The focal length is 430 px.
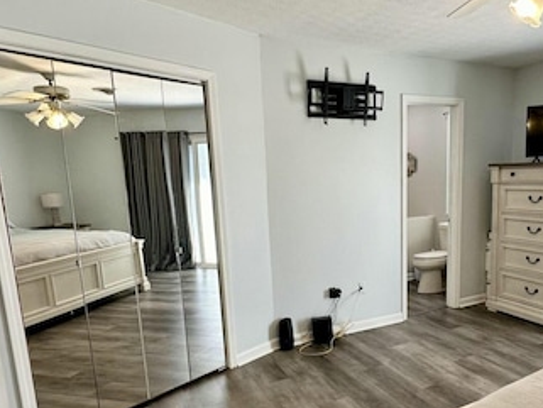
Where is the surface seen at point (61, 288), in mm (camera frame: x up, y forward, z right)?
(-462, 2427, -1049)

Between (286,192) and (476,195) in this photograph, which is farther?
(476,195)

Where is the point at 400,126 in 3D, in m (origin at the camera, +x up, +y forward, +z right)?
(0.65, 3.64, 1.13)

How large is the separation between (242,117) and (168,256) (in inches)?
41.8

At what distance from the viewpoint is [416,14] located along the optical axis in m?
2.70

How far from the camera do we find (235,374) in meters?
2.95

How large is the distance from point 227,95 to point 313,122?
0.71m

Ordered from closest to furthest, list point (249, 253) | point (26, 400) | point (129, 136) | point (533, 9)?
point (533, 9)
point (26, 400)
point (129, 136)
point (249, 253)

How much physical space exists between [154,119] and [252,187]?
0.77 m

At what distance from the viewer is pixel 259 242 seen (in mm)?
3188

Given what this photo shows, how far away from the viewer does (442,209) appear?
5.41m

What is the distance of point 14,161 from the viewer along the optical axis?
231cm

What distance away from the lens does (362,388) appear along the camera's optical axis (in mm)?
2564

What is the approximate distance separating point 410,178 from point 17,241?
185 inches

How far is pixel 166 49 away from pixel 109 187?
2.83 ft

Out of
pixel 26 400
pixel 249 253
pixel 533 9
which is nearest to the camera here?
pixel 533 9

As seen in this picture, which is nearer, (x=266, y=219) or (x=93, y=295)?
(x=93, y=295)

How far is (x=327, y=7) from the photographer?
2.67m

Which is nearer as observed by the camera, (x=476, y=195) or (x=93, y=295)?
(x=93, y=295)

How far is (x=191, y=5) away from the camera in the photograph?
8.97 ft

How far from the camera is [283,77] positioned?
328 cm

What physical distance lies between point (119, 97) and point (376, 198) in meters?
2.04

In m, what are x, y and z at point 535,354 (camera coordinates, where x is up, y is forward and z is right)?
(-1.11, 2.76, 1.95)
